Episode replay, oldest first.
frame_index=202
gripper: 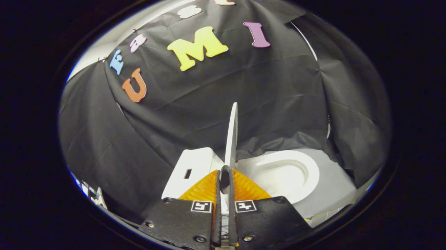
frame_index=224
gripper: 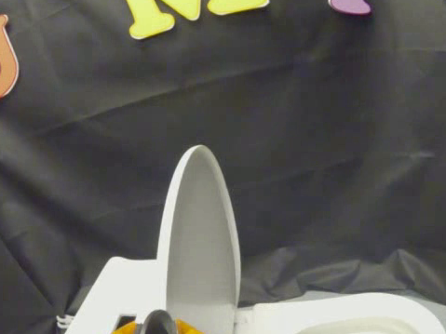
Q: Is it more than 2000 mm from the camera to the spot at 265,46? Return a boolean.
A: false
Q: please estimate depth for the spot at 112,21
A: 729 mm
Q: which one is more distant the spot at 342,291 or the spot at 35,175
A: the spot at 342,291
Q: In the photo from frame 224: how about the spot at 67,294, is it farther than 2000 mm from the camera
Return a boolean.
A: false
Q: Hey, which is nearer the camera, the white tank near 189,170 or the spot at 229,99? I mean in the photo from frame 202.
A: the white tank near 189,170
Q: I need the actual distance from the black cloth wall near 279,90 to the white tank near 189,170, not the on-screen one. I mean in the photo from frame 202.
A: 945 mm
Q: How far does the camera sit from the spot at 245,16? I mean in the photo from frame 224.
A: 749 mm
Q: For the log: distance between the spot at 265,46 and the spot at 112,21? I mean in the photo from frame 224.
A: 438 mm
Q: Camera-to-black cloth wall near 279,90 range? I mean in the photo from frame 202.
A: 855 mm
